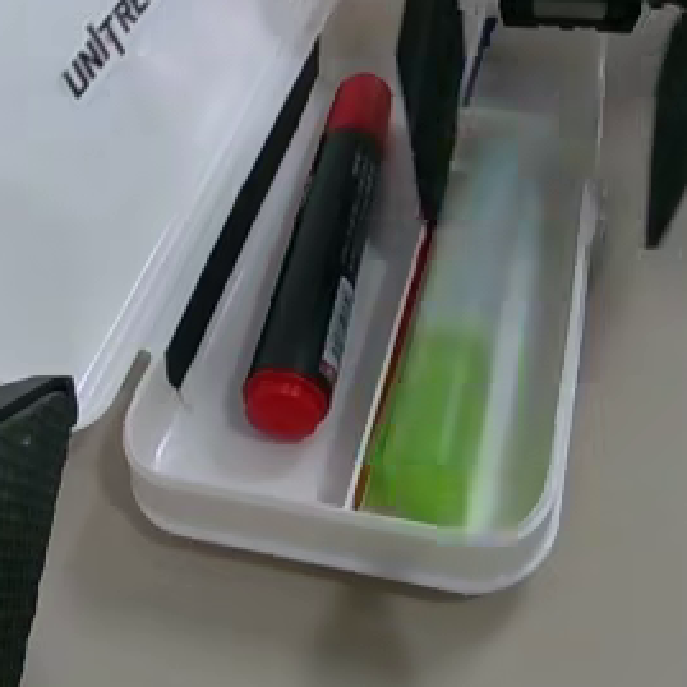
direction to move the red marker at 320,254 to reach the lime-green marker at 466,366, left or right: right
Considering only the image's vertical axis, the way the lime-green marker at 466,366 lies from the red marker at 320,254 is down.
